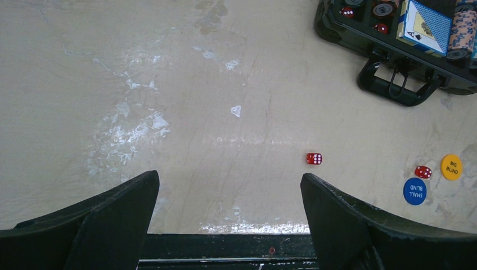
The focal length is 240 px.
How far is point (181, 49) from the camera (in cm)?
34.6
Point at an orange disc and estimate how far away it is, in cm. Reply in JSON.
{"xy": [451, 167], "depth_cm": 45.5}
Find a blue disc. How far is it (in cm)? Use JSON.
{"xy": [414, 191], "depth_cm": 43.1}
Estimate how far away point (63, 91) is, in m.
0.307
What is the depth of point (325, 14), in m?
0.360
